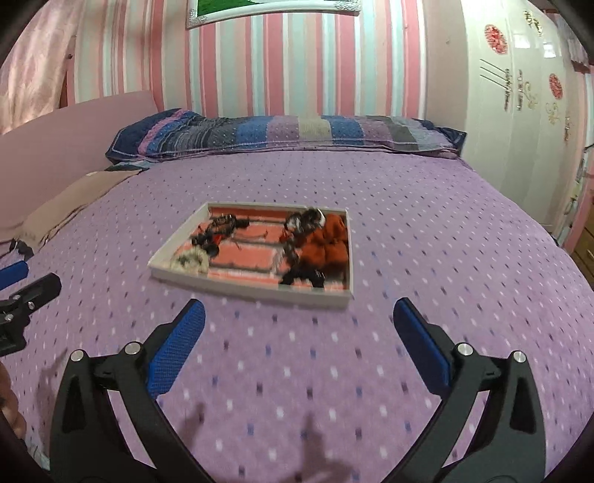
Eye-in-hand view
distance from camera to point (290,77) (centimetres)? roughly 143.2 centimetres
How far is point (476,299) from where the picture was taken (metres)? roughly 0.286 metres
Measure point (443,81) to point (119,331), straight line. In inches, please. roughly 76.9 inches
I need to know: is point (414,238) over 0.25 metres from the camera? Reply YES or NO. YES
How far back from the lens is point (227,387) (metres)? roughly 0.207 metres
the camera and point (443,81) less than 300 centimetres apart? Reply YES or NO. YES
